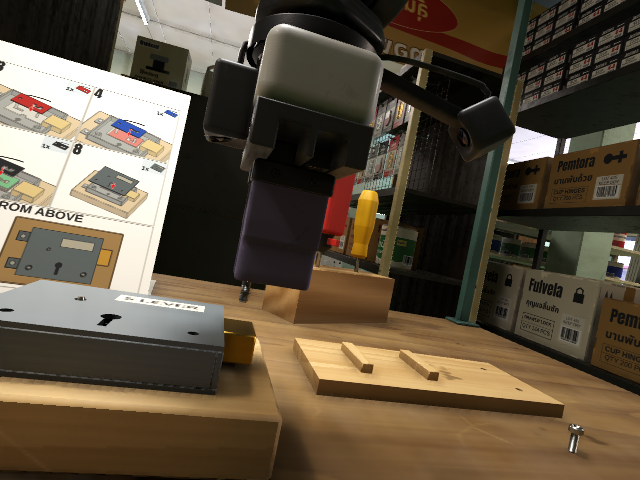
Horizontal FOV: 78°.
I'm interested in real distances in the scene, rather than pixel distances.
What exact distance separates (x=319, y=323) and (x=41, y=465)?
38.1 centimetres

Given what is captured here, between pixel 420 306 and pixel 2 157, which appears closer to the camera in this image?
pixel 2 157

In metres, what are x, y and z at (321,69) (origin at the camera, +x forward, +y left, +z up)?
(0.166, -0.001, 0.072)

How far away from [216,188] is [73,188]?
1.718 meters

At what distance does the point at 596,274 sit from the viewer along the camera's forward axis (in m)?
2.576

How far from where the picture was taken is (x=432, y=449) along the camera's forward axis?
235 millimetres

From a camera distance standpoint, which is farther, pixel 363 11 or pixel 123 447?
pixel 363 11

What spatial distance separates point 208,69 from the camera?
2.203 m

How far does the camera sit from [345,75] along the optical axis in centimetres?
16.9

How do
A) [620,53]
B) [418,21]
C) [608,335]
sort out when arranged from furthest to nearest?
1. [418,21]
2. [620,53]
3. [608,335]

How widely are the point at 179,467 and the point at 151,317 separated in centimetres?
7.5

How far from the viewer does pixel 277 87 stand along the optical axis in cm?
16.2

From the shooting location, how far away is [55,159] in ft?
1.394

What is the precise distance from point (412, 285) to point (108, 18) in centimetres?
207.5

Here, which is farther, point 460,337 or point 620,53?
point 620,53

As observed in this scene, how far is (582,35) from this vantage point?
1827 mm

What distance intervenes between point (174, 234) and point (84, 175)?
1.707 metres

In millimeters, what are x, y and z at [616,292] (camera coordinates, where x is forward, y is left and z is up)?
(1511, -1140, -202)

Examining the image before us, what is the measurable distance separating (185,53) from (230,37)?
3.019m

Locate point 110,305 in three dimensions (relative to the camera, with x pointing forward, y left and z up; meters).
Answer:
(0.213, 0.114, -0.035)

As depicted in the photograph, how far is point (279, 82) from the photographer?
6.39 inches

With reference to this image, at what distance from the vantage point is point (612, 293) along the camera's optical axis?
4.942 ft

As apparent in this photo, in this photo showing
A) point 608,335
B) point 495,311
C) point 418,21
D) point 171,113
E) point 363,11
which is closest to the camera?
point 363,11
